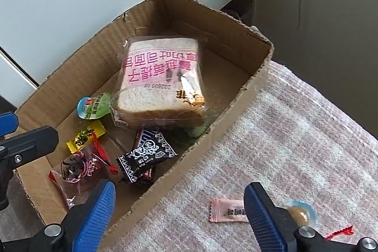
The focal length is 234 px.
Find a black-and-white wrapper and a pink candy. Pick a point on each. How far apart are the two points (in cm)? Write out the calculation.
Black-and-white wrapper: pixel (146, 156), depth ≈ 19.9 cm
Pink candy: pixel (223, 210), depth ≈ 20.0 cm
Gap in the image plane ≈ 8.5 cm
Depth gap = 20.0 - 19.9 = 0.1 cm
Distance = sqrt(gap in the image plane^2 + depth gap^2) = sqrt(8.5^2 + 0.1^2) = 8.5 cm
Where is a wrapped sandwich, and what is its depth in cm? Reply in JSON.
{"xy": [160, 78], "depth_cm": 21.1}
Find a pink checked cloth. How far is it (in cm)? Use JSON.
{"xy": [308, 131], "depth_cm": 21.8}
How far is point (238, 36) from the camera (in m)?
0.226
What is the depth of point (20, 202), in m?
0.234
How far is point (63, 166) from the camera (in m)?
0.201
